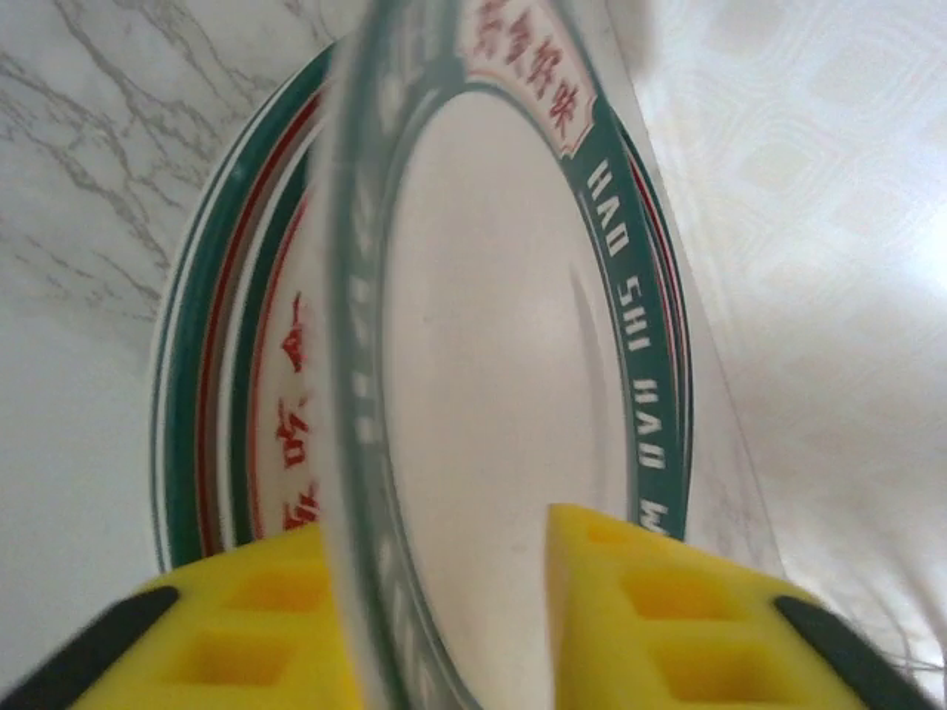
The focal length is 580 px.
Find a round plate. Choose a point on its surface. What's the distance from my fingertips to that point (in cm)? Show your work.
Where the fingertips would meet: pixel (477, 533), depth ≈ 9.5 cm
Round plate: pixel (199, 302), depth ≈ 7.9 cm
Ahead = object depth - fingertip depth = 7.9 - 9.5 = -1.6 cm
Right of the fingertips ≈ -3.8 cm
Down from the fingertips ≈ -3.7 cm
Total distance = √(ahead² + right² + down²) = √((-1.6)² + (-3.8)² + (-3.7)²) = 5.5 cm
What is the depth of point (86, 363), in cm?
9.7
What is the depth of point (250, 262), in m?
0.083
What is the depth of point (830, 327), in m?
0.311
